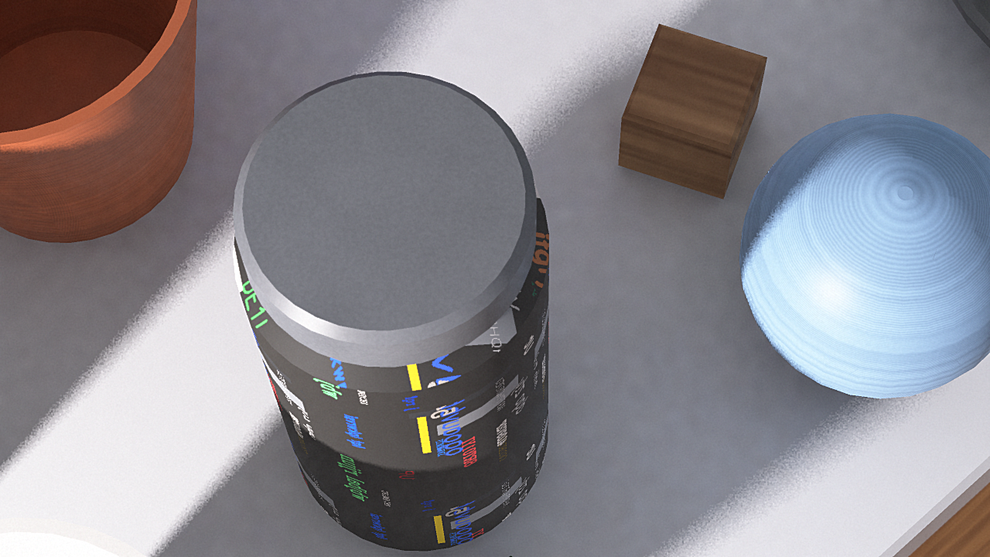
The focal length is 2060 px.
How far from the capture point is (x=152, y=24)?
530 mm

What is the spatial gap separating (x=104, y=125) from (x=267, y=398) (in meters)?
0.086

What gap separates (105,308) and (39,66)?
0.071 metres

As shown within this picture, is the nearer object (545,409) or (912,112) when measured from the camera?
(545,409)

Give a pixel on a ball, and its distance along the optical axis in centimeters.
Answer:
[873,255], 45.2 centimeters

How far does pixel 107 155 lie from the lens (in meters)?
0.476

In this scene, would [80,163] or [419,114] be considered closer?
[419,114]

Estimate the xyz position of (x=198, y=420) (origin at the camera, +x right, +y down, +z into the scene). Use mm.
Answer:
(-73, 35, 507)

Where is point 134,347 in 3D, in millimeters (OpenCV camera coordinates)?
(-90, 17, 515)

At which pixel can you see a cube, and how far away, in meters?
[691,111], 0.506 meters

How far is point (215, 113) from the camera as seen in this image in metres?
0.541

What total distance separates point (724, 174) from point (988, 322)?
8.3 centimetres

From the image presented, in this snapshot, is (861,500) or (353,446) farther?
(861,500)

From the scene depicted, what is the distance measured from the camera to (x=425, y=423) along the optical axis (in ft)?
1.332

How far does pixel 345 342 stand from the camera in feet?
1.226

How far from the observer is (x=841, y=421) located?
19.81 inches

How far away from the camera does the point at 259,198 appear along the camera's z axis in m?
0.383

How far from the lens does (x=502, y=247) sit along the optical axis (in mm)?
378
